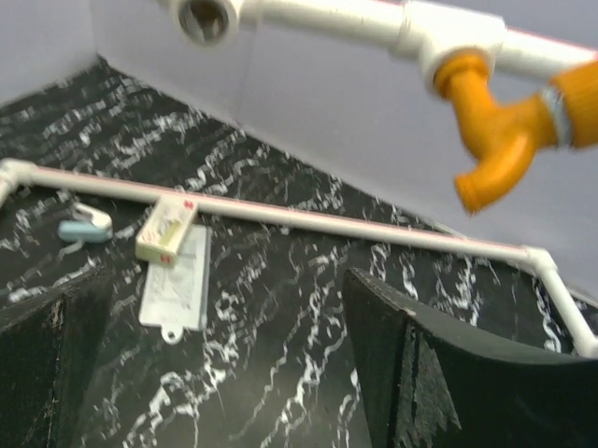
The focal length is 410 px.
For the fitting @ (446, 30), what's the left/right correction for the gripper?
=> Right 12.7 cm.
how much distance between gripper fingers and the small white box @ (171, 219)
=> 43.1 cm.
Give the along-axis distance from the fingertip plane to the fitting @ (446, 30).
=> 15.8 cm.
